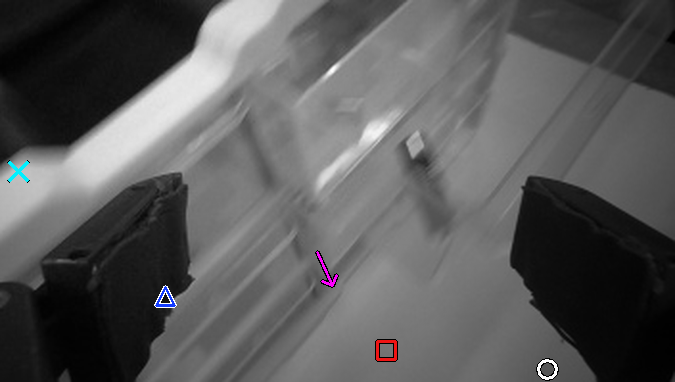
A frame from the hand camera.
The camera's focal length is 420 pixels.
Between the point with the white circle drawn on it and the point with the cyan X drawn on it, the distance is 396 millimeters.
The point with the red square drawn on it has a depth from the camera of 373 millimeters.
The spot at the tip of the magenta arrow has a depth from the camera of 378 millimeters.
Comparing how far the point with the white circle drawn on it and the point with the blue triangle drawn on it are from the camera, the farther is the point with the white circle drawn on it.
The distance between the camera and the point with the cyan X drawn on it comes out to 103 millimeters.
